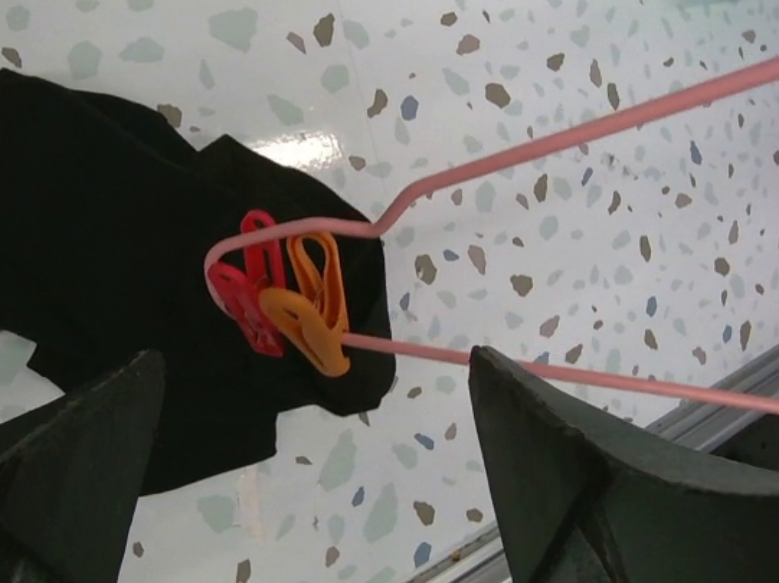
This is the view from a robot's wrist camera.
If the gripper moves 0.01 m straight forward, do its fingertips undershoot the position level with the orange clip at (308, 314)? yes
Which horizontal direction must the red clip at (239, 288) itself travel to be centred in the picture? right
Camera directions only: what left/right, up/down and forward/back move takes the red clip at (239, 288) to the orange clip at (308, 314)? 0.023 m to the right, 0.008 m down, 0.011 m back
